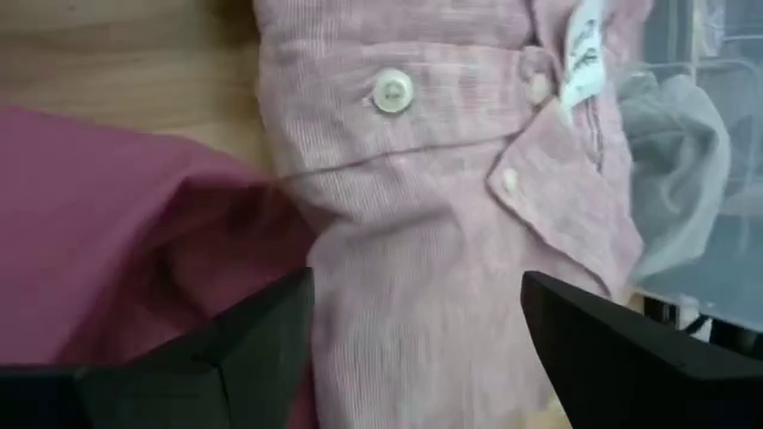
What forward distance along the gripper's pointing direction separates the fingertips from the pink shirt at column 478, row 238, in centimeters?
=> 3.2 centimeters.
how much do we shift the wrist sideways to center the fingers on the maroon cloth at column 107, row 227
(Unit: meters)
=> Left by 0.067 meters.
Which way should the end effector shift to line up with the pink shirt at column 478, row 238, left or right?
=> Right.
